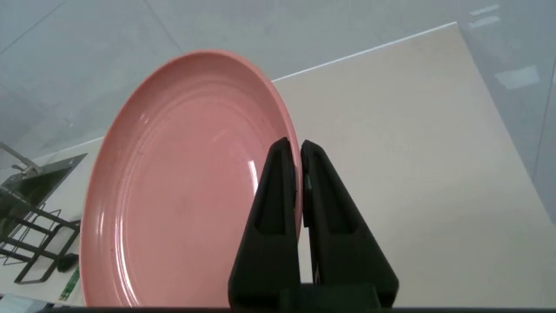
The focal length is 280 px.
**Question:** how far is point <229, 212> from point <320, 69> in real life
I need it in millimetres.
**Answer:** 587

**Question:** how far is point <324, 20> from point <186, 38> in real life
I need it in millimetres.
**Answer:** 343

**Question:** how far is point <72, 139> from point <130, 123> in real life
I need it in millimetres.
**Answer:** 1247

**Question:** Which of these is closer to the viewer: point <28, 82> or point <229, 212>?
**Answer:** point <229, 212>

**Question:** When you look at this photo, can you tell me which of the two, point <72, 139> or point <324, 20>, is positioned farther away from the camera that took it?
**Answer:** point <72, 139>

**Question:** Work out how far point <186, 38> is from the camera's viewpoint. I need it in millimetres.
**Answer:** 706

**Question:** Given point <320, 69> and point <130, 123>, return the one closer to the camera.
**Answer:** point <130, 123>

